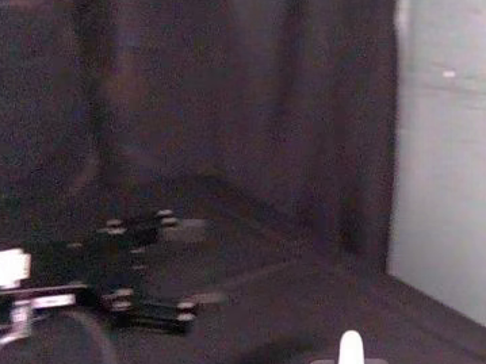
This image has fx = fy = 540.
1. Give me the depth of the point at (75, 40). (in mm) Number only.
772
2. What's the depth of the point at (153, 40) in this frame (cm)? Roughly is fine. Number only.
81
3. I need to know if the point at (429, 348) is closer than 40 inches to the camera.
Yes
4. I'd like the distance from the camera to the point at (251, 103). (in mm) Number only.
890
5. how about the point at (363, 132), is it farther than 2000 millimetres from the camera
No
